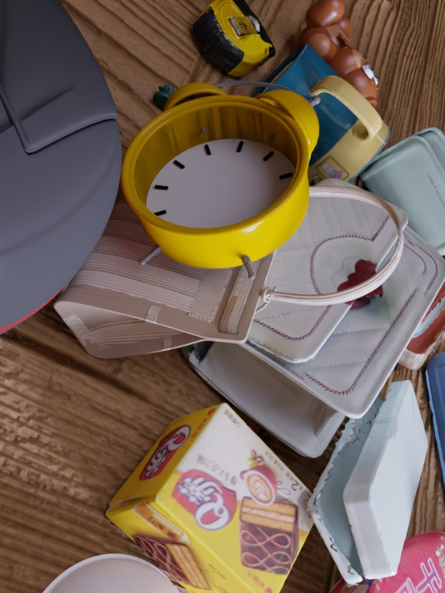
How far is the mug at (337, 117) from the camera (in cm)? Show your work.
Endpoints: (274, 70), (366, 167)
Real size ≈ 11.7 cm
Apparent size = √((366 - 274)² + (167 - 70)²) = 134 px
Focal length ≈ 760 px
Depth = focal length · real size / apparent size = 760 · 11.7 / 134 = 66.4 cm
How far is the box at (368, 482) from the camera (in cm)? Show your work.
Endpoints: (399, 380), (348, 584)
Real size ≈ 15.8 cm
Apparent size = √((399 - 348)² + (584 - 380)²) = 210 px
Depth = focal length · real size / apparent size = 760 · 15.8 / 210 = 57.2 cm
